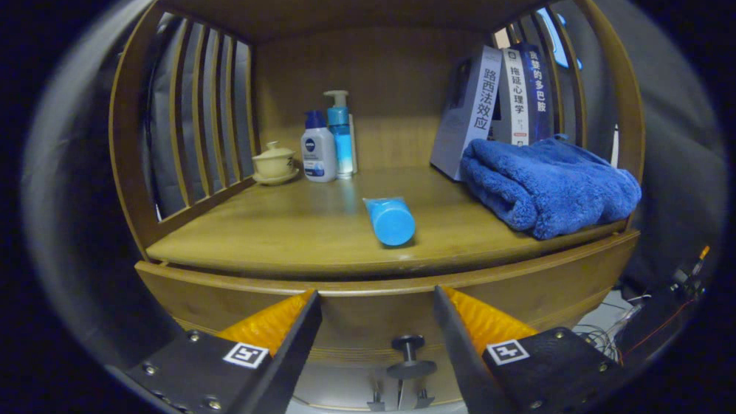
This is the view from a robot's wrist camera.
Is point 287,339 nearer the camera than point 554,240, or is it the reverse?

point 287,339

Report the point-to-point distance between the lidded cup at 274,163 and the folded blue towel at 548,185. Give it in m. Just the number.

0.393

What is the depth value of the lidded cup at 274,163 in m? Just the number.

0.391

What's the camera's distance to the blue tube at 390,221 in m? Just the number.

0.172

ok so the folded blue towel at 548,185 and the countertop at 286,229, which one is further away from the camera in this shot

countertop

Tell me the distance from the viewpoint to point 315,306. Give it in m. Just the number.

0.126

